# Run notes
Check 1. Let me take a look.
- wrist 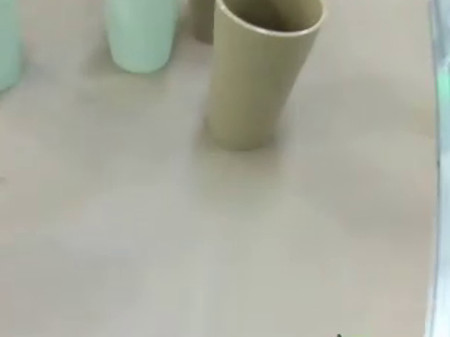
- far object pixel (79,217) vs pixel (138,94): Pixel (138,94).
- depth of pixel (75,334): 15.5 inches.
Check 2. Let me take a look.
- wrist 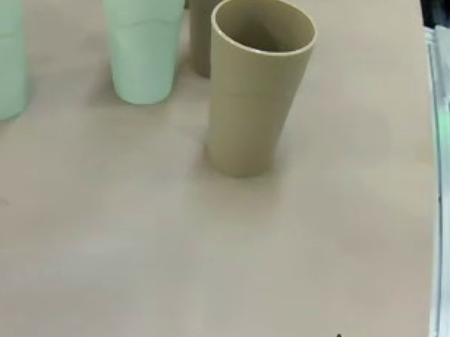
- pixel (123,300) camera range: 16.7 inches.
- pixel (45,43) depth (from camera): 25.0 inches.
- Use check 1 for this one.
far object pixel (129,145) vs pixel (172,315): Pixel (129,145).
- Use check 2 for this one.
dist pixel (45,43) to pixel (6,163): 8.1 inches.
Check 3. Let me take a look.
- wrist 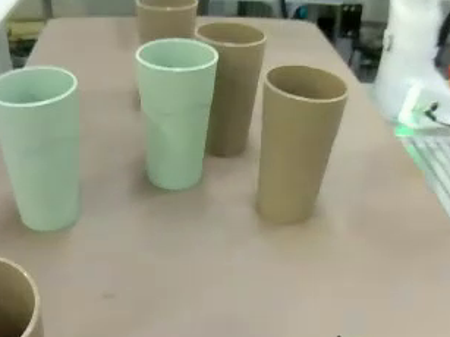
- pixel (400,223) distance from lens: 24.1 inches.
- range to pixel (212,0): 83.3 inches.
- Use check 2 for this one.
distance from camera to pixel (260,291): 17.6 inches.
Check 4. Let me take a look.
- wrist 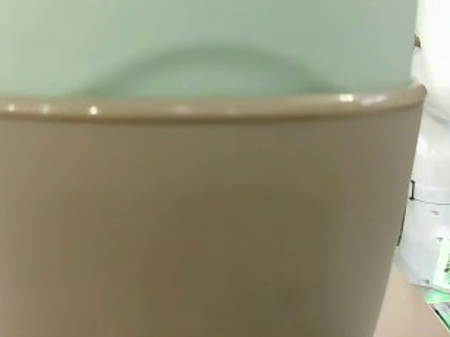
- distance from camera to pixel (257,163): 2.3 inches.
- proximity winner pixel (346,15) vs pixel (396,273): Pixel (346,15).
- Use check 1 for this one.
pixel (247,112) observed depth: 18.6 inches.
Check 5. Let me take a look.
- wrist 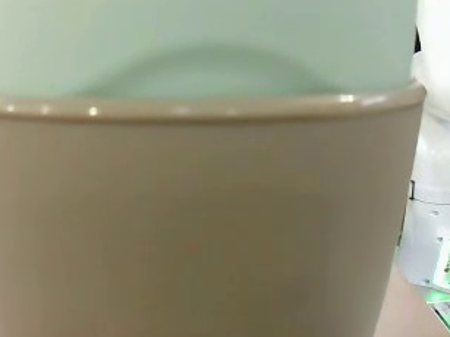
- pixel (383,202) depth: 2.8 inches.
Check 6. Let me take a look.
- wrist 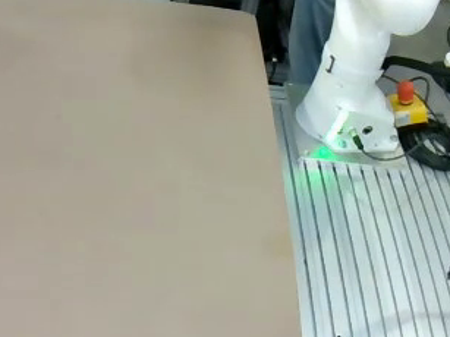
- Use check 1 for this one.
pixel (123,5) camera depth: 18.7 inches.
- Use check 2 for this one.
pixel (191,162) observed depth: 21.0 inches.
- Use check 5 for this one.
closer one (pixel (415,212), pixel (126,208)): Pixel (126,208).
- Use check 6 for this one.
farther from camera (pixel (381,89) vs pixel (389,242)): Pixel (381,89).
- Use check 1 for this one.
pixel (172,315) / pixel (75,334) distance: 3.1 inches.
